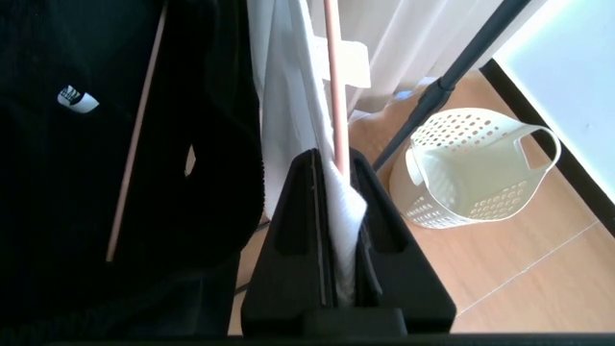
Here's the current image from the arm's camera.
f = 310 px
Operator: distance camera pixel (465, 85)
Report lengths in centimetres.
Robot: 143.9
Operator: distance camera pixel (548, 50)
Report lengths in centimetres.
Robot: 117.0
Operator: distance camera pixel (436, 20)
Report lengths in centimetres.
Robot: 87.8
Operator: distance camera pixel (394, 125)
Report lengths in centimetres.
Robot: 132.6
Operator: distance camera pixel (448, 59)
Report lengths in centimetres.
Robot: 118.7
Operator: distance camera pixel (459, 16)
Report lengths in centimetres.
Robot: 91.3
Operator: Give the 3D distance separating pixel (490, 245) and pixel (548, 50). Report lengths in centimetres.
Robot: 77.6
